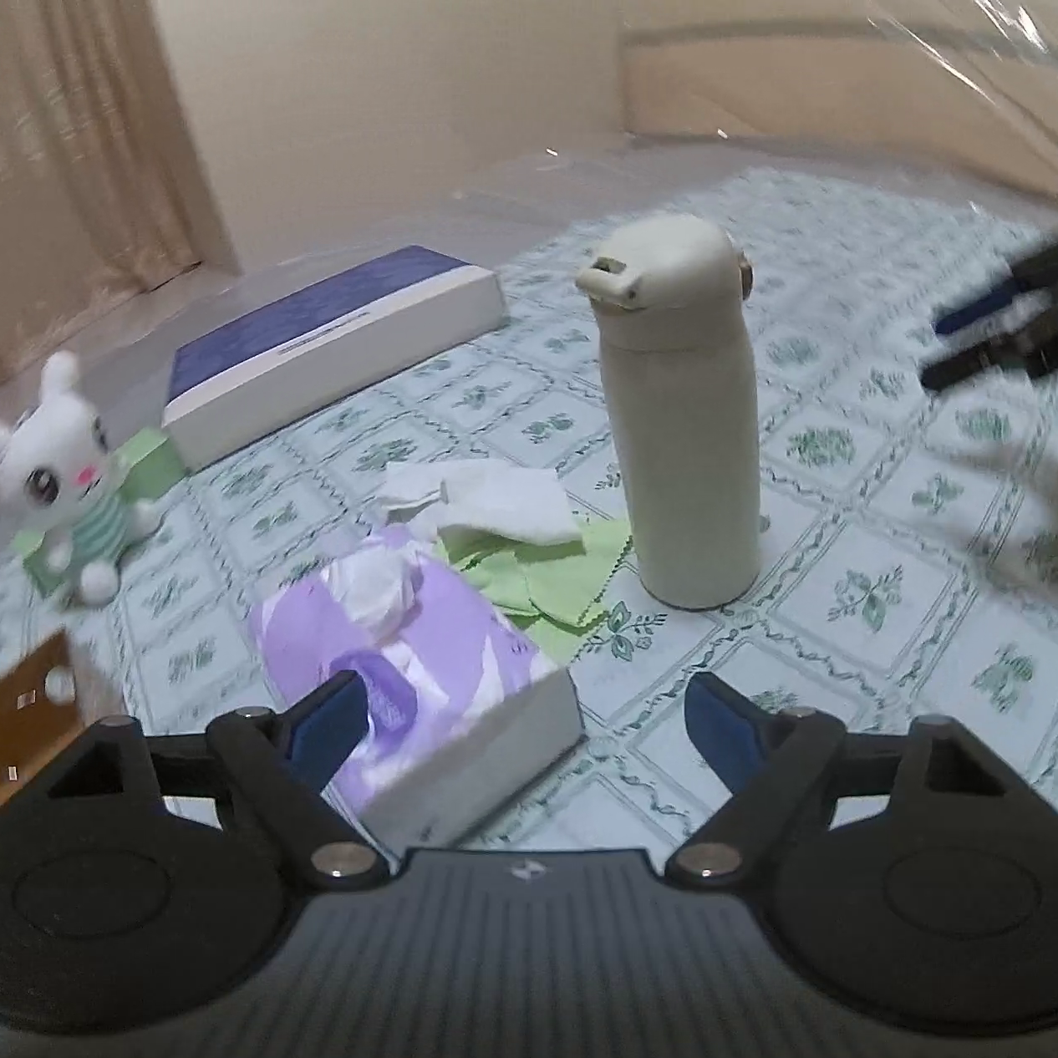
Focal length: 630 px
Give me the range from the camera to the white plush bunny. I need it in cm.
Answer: 37.3
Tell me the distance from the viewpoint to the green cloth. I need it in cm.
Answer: 34.0
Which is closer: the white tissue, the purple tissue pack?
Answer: purple tissue pack
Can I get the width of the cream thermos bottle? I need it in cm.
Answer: 6.4
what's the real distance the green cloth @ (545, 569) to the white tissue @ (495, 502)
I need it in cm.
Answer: 4.8
